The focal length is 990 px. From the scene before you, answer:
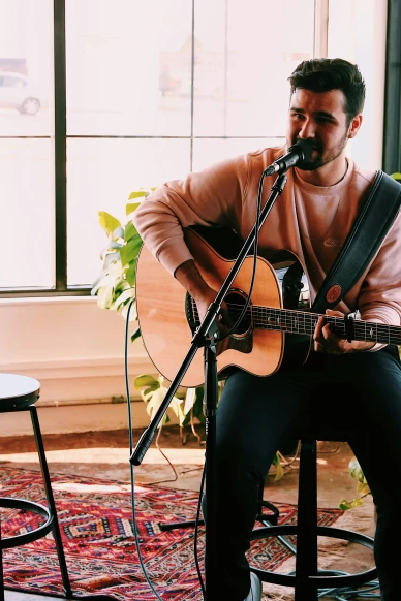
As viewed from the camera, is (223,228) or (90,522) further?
(90,522)

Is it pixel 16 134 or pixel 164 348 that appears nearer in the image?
pixel 164 348

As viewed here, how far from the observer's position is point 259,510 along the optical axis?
2744 millimetres

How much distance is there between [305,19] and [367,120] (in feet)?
2.02

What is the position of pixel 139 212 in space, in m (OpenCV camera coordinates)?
(-0.16, -0.23, 2.62)

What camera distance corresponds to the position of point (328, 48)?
4.42m

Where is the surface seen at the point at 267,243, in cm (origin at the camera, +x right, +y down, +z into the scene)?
(16, -14, 240)

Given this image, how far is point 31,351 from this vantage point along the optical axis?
13.7 ft

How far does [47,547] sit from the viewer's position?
3.02 m

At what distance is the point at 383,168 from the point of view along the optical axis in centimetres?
422

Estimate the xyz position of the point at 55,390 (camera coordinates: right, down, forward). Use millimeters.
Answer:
(-616, 384, 4225)

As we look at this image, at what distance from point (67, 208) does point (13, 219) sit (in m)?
0.24

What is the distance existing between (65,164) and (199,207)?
6.00 ft

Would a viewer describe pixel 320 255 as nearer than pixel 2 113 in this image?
Yes

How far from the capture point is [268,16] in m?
4.41

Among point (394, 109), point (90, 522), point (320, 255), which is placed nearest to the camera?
point (320, 255)

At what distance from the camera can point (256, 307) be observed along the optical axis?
232 centimetres

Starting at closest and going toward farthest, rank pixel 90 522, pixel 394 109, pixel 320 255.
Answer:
pixel 320 255 < pixel 90 522 < pixel 394 109

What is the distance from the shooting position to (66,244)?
4.29m

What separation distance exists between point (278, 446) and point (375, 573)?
1.30 ft

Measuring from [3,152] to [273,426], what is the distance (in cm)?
243

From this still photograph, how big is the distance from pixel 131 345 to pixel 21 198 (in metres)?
0.80

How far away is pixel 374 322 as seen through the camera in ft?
6.49
